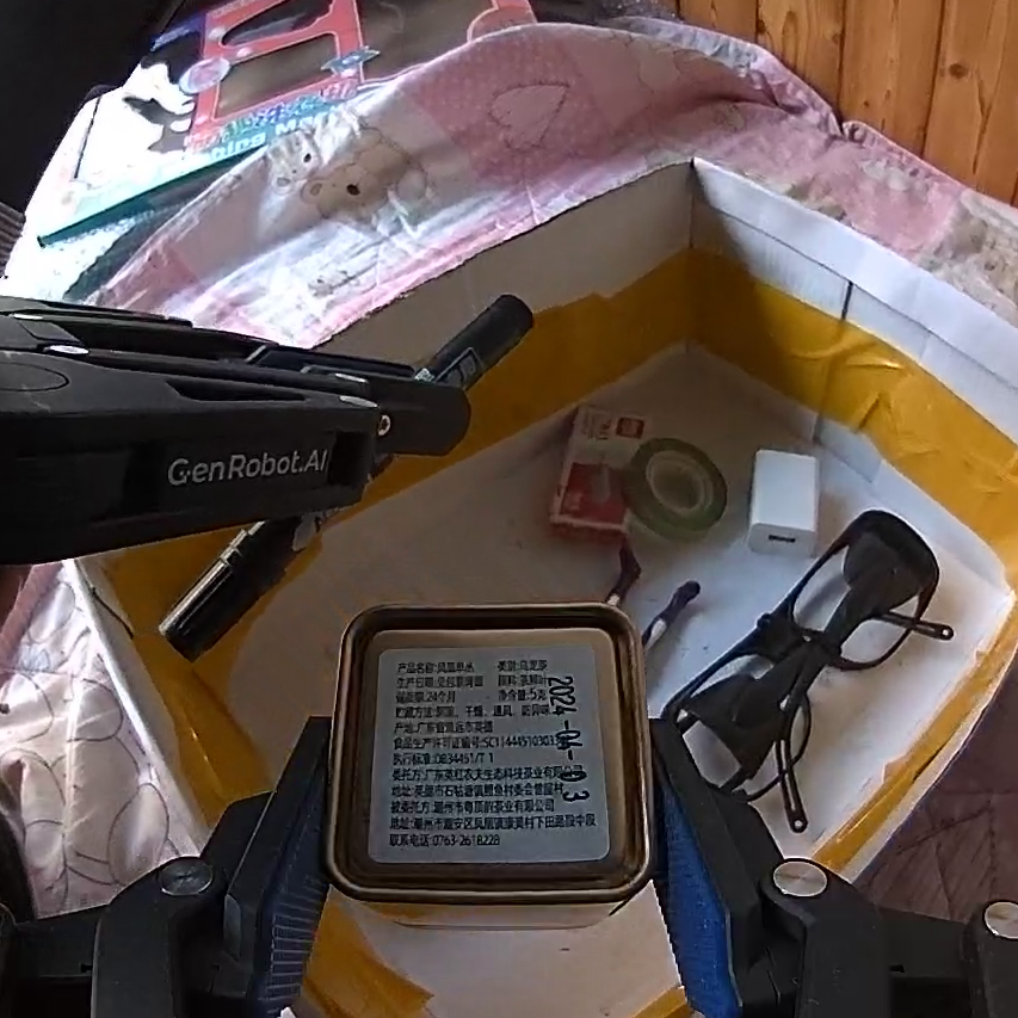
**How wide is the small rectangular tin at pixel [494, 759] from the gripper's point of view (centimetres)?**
4.7 centimeters.

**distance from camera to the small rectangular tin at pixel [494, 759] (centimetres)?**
10.4 centimeters.

